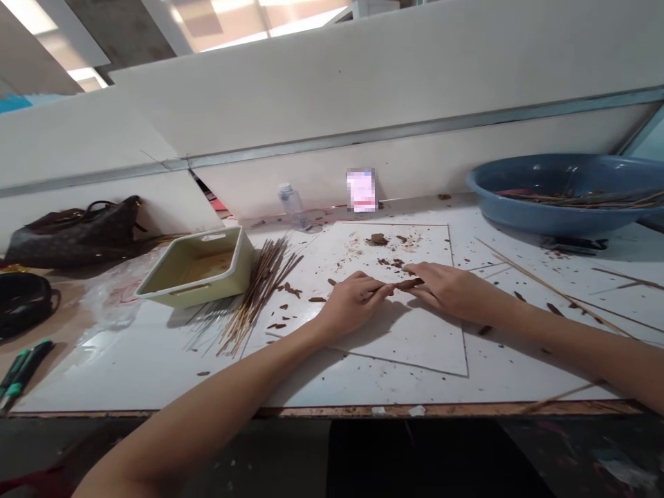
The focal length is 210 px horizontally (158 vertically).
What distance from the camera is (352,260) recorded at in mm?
502

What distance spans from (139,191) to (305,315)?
0.842 m

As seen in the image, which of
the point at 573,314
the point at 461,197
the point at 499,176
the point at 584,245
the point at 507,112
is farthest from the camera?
the point at 461,197

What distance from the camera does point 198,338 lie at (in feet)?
1.368

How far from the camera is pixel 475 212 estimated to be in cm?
59.5

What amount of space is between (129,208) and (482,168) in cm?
113.9

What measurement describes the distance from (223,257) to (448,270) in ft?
1.899

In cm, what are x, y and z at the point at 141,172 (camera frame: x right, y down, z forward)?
(-54.1, -28.9, 64.3)

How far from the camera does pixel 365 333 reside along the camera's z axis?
341 mm

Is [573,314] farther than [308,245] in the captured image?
No

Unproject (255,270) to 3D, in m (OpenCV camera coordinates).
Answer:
(-0.188, 0.070, 0.546)

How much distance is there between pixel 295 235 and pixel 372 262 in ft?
0.968

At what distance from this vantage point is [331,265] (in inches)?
19.71

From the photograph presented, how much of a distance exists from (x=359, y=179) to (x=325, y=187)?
0.113m

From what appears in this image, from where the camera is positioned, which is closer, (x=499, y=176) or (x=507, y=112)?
(x=507, y=112)

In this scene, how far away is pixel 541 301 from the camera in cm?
33.8

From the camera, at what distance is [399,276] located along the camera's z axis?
1.417ft

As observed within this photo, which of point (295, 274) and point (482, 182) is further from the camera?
point (482, 182)

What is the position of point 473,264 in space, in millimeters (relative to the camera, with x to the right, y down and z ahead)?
(298, 42, 432)

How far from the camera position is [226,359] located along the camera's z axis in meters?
0.365

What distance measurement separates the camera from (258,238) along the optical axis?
703 millimetres

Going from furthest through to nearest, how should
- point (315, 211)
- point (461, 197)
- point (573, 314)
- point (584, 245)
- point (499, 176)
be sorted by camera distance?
point (315, 211), point (461, 197), point (499, 176), point (584, 245), point (573, 314)

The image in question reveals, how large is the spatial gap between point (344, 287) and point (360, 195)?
1.618 ft
